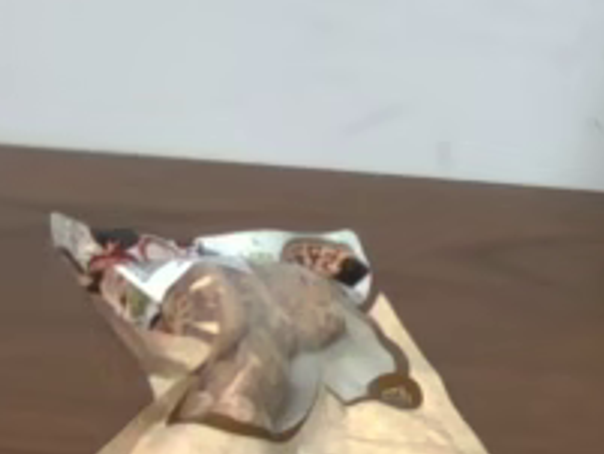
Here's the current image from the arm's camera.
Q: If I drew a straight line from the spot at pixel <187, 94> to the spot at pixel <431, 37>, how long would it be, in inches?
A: approx 6.2 in
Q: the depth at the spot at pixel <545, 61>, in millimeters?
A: Somewhere near 580 mm.
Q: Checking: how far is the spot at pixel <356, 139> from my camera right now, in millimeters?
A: About 630 mm from the camera.
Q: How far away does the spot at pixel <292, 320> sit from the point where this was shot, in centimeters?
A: 41.8 cm, roughly.
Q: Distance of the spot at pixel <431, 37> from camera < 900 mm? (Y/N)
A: Y
